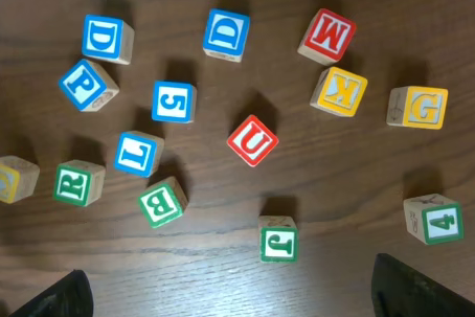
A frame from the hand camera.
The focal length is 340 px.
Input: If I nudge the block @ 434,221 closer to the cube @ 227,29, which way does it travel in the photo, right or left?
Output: left
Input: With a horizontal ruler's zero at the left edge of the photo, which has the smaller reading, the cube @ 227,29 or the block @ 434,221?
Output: the cube
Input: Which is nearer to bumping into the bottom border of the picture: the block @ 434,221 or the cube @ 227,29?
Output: the block
